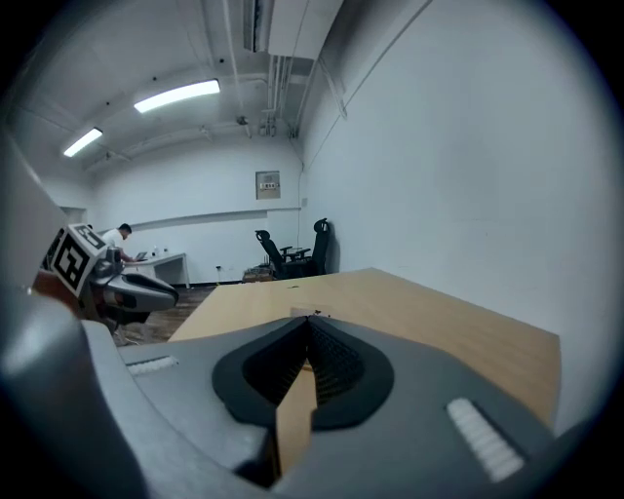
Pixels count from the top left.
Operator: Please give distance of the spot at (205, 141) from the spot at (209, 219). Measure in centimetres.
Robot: about 156.0 centimetres
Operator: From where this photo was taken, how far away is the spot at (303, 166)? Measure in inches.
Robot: about 99.7 inches
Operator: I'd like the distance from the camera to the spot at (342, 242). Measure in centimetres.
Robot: about 139.3 centimetres
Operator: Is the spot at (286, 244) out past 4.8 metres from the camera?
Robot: no
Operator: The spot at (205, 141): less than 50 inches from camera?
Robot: no
